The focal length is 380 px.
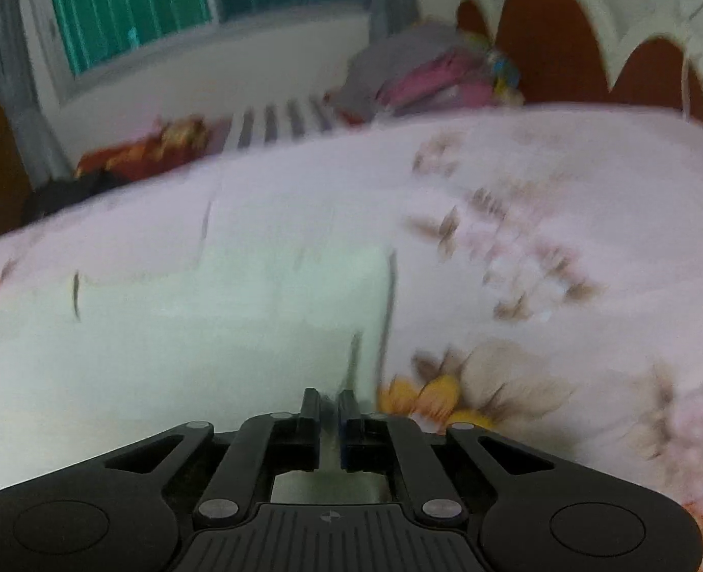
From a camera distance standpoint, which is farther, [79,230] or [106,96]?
[106,96]

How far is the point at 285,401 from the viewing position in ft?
0.626

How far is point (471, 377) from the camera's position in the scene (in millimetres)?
196

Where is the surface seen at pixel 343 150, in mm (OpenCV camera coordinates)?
(-8, -155, 414)

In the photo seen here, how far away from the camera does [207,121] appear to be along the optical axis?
163.1 cm

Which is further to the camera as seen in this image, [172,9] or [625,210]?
[172,9]

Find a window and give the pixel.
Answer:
(127, 10)

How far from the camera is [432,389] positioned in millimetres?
194

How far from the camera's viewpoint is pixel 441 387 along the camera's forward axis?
0.194 m

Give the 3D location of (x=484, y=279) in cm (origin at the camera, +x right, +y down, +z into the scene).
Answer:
(9.1, -0.5, 25.0)

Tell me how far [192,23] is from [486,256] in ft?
6.123

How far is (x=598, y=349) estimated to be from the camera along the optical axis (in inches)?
7.55

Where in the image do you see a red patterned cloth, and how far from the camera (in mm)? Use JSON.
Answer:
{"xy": [152, 148], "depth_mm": 1122}

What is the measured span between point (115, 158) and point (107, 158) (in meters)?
0.083

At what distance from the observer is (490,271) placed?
25.5 cm

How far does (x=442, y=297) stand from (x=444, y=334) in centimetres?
3.1

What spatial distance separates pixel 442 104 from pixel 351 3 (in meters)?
0.889

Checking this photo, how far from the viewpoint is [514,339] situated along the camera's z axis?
0.211 meters
